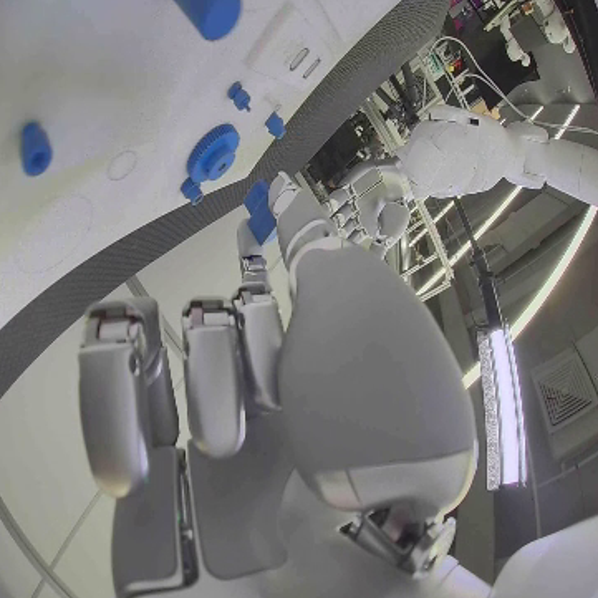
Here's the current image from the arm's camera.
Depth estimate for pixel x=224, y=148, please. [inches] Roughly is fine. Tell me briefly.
Maybe 8 inches.
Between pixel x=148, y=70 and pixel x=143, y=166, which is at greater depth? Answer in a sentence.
My answer is pixel x=143, y=166.
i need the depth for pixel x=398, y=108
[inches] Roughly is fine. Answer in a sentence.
It's 25 inches away.
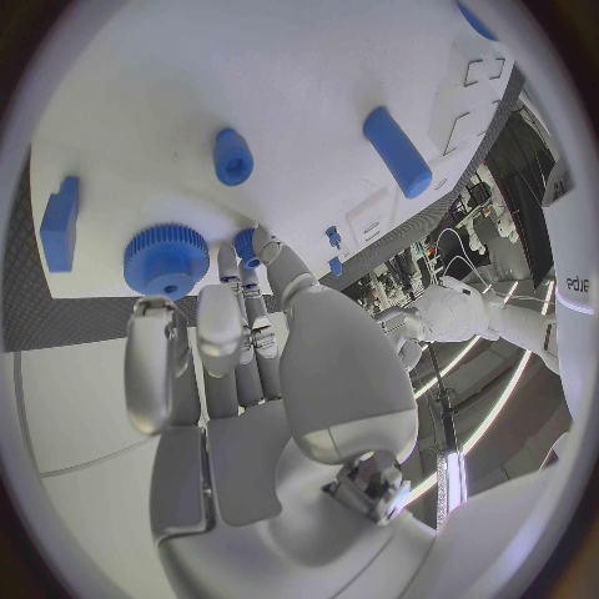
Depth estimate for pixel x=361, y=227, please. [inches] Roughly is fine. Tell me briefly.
Maybe 8 inches.
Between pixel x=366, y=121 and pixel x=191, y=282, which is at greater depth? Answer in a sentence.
My answer is pixel x=191, y=282.
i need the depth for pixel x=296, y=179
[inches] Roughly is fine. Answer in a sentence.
It's 4 inches away.
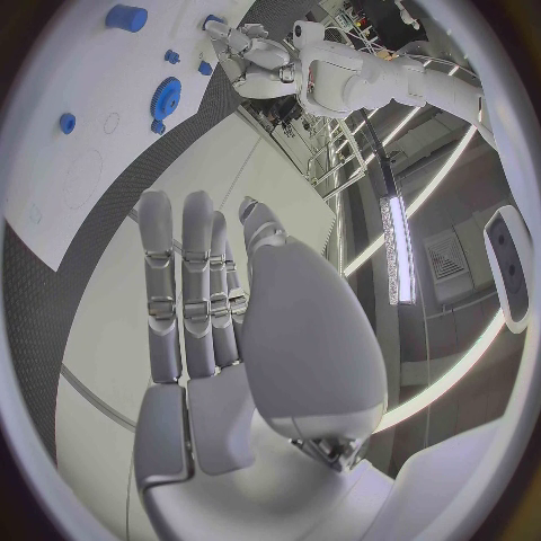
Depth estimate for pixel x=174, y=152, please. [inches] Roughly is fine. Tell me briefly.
Maybe 13 inches.
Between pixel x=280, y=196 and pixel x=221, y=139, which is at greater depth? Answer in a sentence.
My answer is pixel x=280, y=196.
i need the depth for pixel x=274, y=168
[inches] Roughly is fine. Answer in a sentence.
It's 45 inches away.
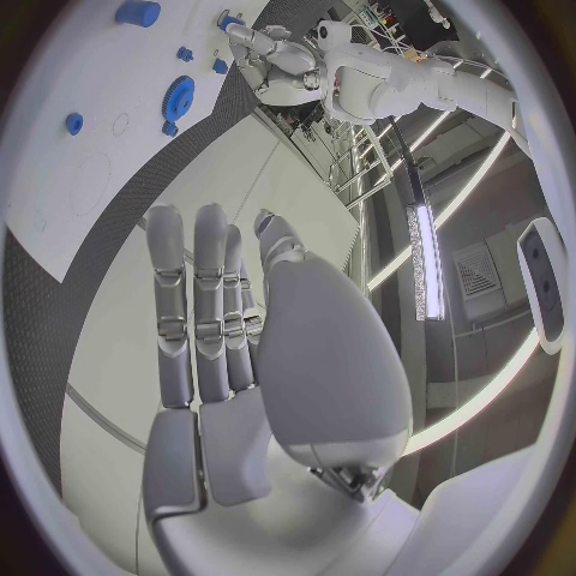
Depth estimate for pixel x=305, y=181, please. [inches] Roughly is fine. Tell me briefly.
Maybe 46 inches.
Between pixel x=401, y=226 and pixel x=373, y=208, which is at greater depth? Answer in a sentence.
My answer is pixel x=373, y=208.
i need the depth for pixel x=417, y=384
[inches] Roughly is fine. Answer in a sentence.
It's 57 inches away.
